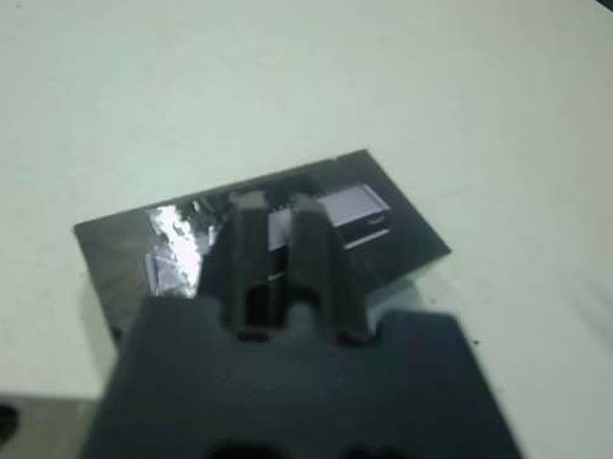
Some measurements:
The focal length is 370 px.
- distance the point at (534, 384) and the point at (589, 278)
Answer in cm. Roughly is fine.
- 7 centimetres
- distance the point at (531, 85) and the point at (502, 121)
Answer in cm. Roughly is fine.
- 7 centimetres
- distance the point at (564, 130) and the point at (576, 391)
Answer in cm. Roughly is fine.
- 18 centimetres
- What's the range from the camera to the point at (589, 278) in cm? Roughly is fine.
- 17 centimetres
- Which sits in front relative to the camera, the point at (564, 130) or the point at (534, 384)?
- the point at (534, 384)
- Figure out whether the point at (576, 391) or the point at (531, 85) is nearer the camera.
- the point at (576, 391)
